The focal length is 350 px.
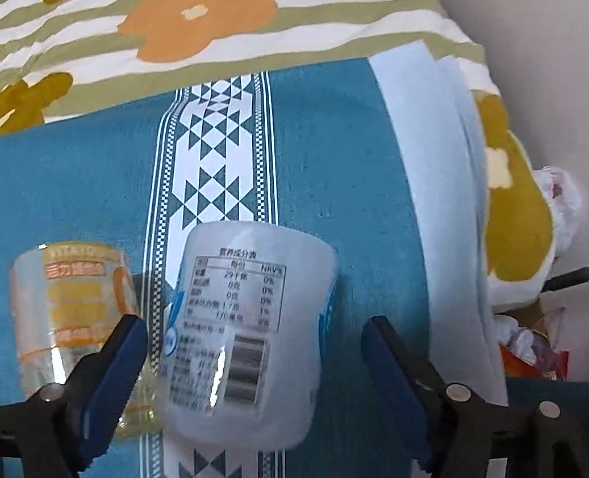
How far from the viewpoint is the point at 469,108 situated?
0.16 m

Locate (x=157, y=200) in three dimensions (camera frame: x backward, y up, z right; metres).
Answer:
(-0.180, 0.021, -0.075)

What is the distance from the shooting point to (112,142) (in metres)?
0.19

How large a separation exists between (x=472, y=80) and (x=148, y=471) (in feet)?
1.63

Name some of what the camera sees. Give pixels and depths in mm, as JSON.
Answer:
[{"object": "white cup", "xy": [245, 337], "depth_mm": 101}, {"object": "yellow-orange cup", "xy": [75, 314], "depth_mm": 104}]

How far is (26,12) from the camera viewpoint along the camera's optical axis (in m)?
0.55

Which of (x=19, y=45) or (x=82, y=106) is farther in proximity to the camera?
(x=19, y=45)

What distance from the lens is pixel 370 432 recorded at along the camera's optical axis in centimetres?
14.0

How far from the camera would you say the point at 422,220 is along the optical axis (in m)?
0.17

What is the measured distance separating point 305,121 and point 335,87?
0.123ft

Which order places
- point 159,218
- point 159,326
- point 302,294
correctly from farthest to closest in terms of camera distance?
point 159,218, point 159,326, point 302,294

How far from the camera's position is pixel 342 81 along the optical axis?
0.21 m

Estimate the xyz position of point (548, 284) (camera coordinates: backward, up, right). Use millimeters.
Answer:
(-385, -63, 354)

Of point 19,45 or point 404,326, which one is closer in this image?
point 404,326

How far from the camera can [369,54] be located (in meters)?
0.43

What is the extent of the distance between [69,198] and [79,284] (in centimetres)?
10.0

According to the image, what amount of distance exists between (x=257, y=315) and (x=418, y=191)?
0.12 meters

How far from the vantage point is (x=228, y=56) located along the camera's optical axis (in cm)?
46.0
